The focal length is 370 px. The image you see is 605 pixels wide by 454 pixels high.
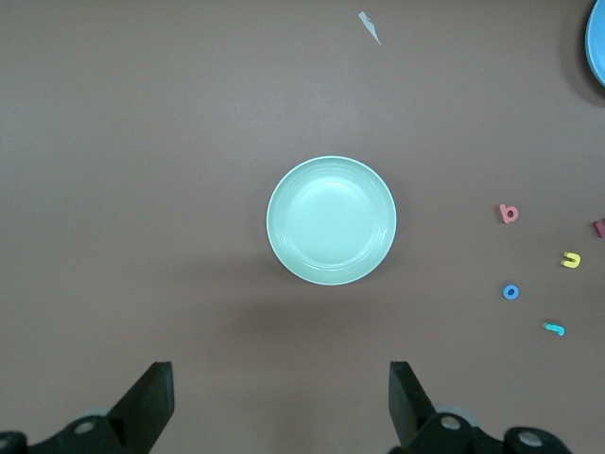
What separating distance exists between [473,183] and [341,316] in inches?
11.78

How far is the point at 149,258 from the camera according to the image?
1.925ft

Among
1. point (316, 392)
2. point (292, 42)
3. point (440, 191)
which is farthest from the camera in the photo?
point (316, 392)

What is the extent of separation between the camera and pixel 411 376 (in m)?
0.13

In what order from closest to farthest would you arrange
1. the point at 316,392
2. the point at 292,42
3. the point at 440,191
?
the point at 292,42 < the point at 440,191 < the point at 316,392

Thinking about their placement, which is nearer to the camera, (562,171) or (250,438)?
(562,171)

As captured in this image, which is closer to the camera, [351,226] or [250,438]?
[351,226]

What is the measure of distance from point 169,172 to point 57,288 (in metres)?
0.27

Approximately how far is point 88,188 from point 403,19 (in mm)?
545

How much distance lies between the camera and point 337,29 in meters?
0.54

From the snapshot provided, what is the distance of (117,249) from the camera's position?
584 mm

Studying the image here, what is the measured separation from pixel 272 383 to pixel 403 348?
0.748 ft

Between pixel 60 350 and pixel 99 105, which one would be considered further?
pixel 60 350

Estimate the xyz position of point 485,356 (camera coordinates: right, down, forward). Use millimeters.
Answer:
(305, 212, 617)

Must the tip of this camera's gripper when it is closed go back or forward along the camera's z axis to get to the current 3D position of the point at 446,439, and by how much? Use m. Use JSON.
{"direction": "back", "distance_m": 0.067}

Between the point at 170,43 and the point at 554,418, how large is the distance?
2.897 ft

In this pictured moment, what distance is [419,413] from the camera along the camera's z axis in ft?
0.37

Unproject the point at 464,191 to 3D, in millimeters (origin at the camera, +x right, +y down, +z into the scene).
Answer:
(252, -63, 578)

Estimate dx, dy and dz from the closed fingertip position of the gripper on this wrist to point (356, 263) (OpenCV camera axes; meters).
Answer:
(0.091, -0.012, 0.413)

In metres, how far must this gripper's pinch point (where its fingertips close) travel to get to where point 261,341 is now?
0.46

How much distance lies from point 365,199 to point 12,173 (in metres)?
0.55

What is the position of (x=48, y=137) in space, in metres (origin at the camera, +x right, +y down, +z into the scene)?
(-0.394, -0.144, 0.557)

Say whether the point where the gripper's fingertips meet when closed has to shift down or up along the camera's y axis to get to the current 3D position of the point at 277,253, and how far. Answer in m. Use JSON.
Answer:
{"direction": "up", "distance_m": 0.029}

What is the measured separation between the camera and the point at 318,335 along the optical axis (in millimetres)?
608

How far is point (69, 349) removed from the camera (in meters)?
0.61

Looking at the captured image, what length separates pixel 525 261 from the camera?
1.953 feet

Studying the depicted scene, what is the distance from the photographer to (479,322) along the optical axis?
609mm
